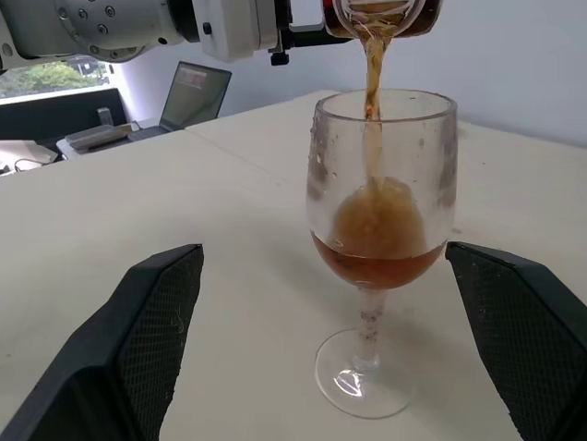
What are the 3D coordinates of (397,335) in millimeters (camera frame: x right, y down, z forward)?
(77, 84, 268)

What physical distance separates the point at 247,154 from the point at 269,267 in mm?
302

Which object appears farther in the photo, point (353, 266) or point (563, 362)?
point (353, 266)

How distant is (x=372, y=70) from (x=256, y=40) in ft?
0.22

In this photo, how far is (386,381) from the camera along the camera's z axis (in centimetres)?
23.7

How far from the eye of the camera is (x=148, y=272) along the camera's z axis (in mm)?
75

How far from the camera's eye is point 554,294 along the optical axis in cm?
6.8

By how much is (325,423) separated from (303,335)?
68mm

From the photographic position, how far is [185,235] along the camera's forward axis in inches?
15.75

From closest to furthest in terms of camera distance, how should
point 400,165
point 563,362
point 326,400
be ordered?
point 563,362
point 400,165
point 326,400

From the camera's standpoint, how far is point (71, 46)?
23.4cm

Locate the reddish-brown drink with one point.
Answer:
[370,83]

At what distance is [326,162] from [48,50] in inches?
8.14

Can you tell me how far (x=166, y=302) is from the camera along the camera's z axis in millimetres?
75

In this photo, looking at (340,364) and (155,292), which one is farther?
(340,364)

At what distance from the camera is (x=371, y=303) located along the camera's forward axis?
218mm

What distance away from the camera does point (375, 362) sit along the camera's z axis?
0.25 metres

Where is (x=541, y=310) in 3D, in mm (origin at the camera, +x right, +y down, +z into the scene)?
(46, 16, 67)
